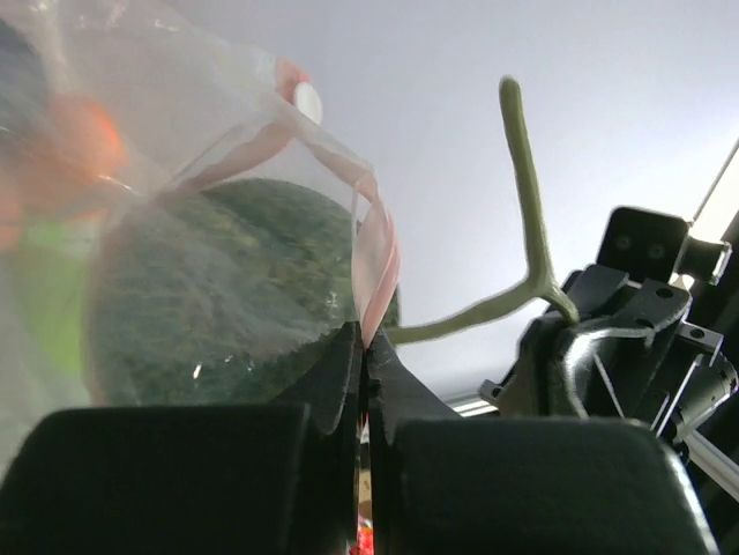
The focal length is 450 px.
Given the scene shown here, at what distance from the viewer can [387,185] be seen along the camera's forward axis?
0.493m

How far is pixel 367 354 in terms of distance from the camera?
0.118 m

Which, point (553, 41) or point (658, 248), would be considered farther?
point (553, 41)

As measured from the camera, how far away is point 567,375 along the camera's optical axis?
156 mm

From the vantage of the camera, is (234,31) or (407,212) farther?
(407,212)

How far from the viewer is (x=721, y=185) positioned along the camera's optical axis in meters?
0.712

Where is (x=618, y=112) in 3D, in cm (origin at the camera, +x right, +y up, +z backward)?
(31.0, 21.2, -56.0)

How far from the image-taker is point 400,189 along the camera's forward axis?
1.642ft

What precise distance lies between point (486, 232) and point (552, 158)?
0.395 feet

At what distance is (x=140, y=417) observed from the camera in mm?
34

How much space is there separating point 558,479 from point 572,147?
60.7 cm

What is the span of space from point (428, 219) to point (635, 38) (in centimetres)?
31.5

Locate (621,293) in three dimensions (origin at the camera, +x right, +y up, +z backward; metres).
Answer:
(0.128, -0.006, -0.229)

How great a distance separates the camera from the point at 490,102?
1.596 ft

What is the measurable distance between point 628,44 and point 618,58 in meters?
0.018

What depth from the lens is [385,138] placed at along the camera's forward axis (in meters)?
0.464

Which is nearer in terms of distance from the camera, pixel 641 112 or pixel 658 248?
pixel 658 248

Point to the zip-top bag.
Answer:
[218, 150]
